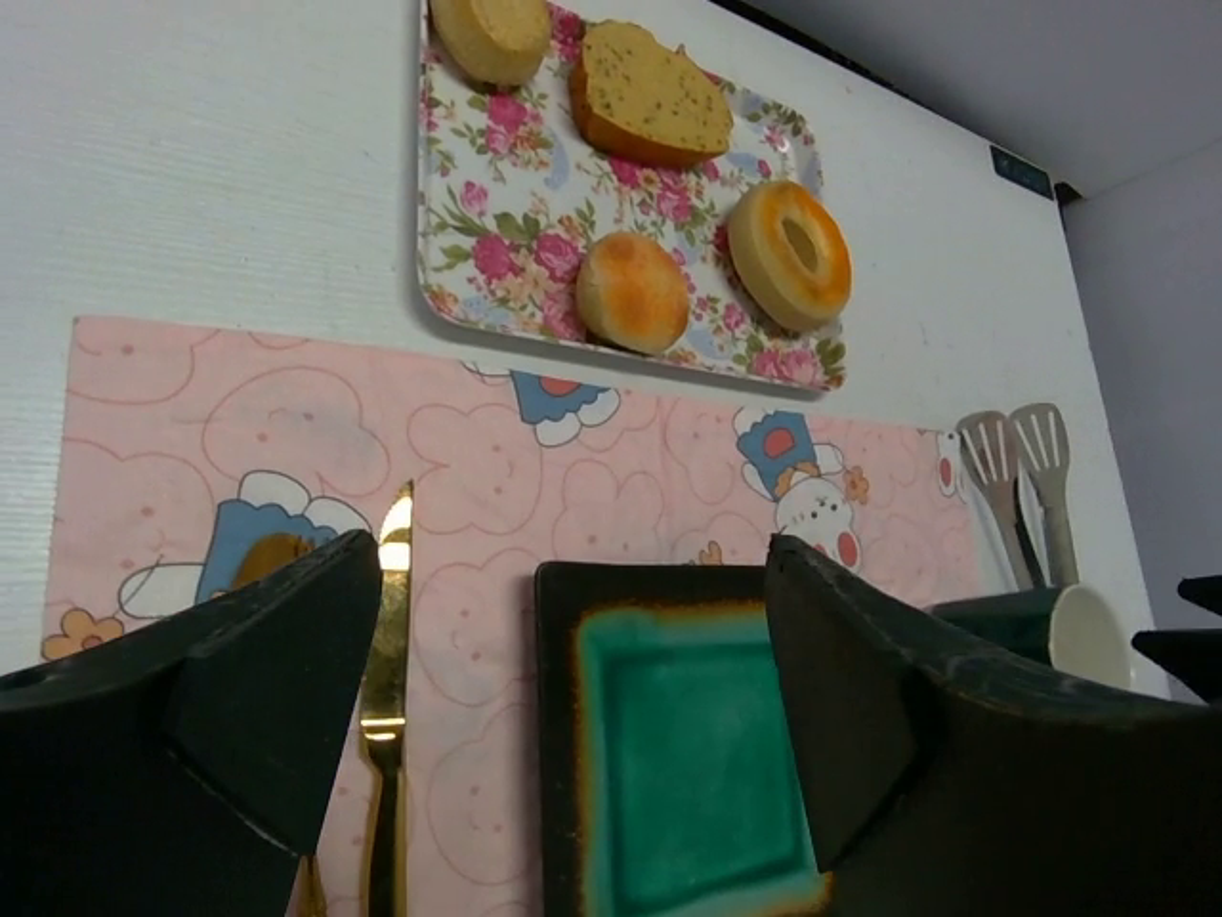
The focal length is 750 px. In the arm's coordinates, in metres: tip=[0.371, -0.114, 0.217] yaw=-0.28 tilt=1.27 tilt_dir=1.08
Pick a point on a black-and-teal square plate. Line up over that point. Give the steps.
Black-and-teal square plate: pixel (673, 797)
Spot straight below the gripper: (323, 634)
Error right in the image ≈ 0.174 m
Error up in the image ≈ -0.070 m
Image right, in the arm's axes = (cos(yaw), sin(yaw)) = (cos(-0.28), sin(-0.28)) = (0.961, -0.276)
Image up, in the arm's axes = (-sin(yaw), cos(yaw)) = (0.276, 0.961)
Move = error right × image right + error up × image up = 0.174 × (0.961, -0.276) + (-0.070) × (0.276, 0.961) = (0.148, -0.115) m
Target = tip + move = (0.371, -0.114) + (0.148, -0.115) = (0.519, -0.229) m
Length of the move = √(0.148² + (-0.115)²) = 0.187 m
Lined up already (within 0.02 m)? 0.187 ≥ 0.02, so no
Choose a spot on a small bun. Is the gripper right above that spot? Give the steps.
Small bun: pixel (631, 285)
Spot straight below the gripper: (323, 634)
Error right in the image ≈ 0.123 m
Error up in the image ≈ 0.181 m
Image right, in the arm's axes = (cos(yaw), sin(yaw)) = (cos(-0.28), sin(-0.28)) = (0.961, -0.276)
Image up, in the arm's axes = (-sin(yaw), cos(yaw)) = (0.276, 0.961)
Move = error right × image right + error up × image up = 0.123 × (0.961, -0.276) + 0.181 × (0.276, 0.961) = (0.168, 0.140) m
Target = tip + move = (0.371, -0.114) + (0.168, 0.140) = (0.539, 0.026) m
Length of the move = √(0.168² + 0.140²) = 0.219 m
Lined up (within 0.02 m)? 0.219 ≥ 0.02, so no
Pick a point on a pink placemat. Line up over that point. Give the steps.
Pink placemat: pixel (214, 444)
Spot straight below the gripper: (323, 634)
Error right in the image ≈ -0.052 m
Error up in the image ≈ 0.073 m
Image right, in the arm's axes = (cos(yaw), sin(yaw)) = (cos(-0.28), sin(-0.28)) = (0.961, -0.276)
Image up, in the arm's axes = (-sin(yaw), cos(yaw)) = (0.276, 0.961)
Move = error right × image right + error up × image up = -0.052 × (0.961, -0.276) + 0.073 × (0.276, 0.961) = (-0.030, 0.085) m
Target = tip + move = (0.371, -0.114) + (-0.030, 0.085) = (0.341, -0.029) m
Length of the move = √((-0.030)² + 0.085²) = 0.090 m
Lined up already (within 0.02 m)? 0.090 ≥ 0.02, so no
